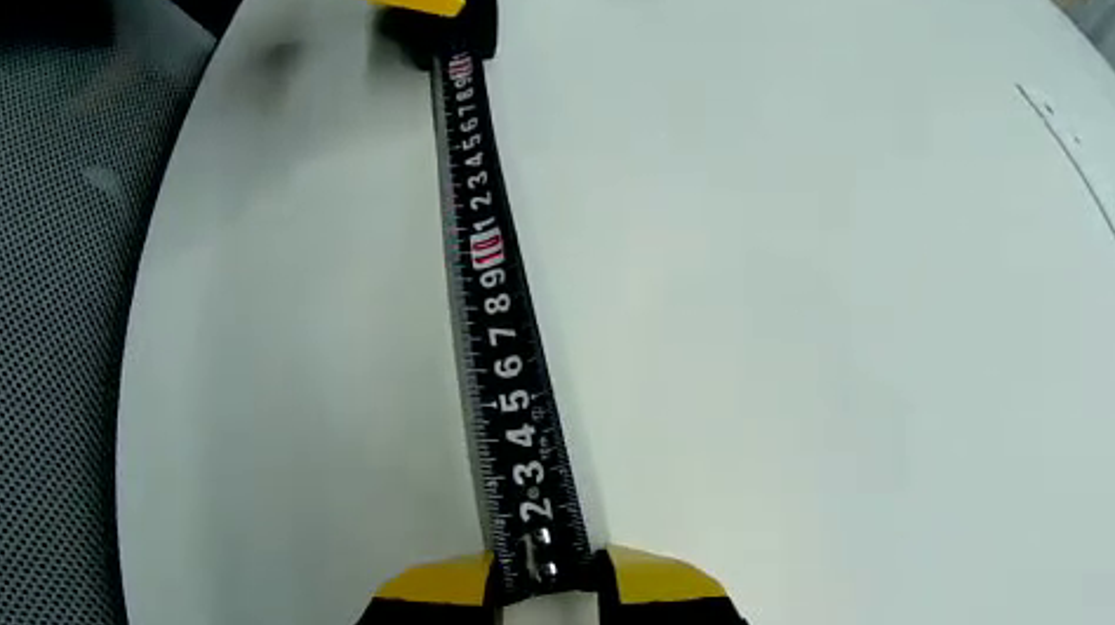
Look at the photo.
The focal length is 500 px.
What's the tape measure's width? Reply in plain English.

The true width of the tape measure is 0.025m.

